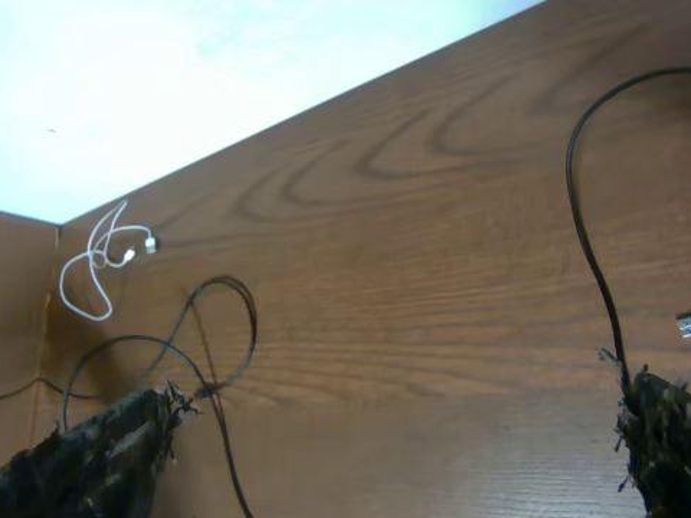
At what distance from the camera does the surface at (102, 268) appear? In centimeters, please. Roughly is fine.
It's 82 centimeters away.
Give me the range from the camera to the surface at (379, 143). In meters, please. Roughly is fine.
0.51 meters or so.
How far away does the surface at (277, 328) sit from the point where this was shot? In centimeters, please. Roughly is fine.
The depth is 55 centimeters.
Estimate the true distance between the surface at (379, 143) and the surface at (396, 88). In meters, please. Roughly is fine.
Around 0.06 meters.
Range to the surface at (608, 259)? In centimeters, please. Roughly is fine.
Roughly 35 centimeters from the viewpoint.
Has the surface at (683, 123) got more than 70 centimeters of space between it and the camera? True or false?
False
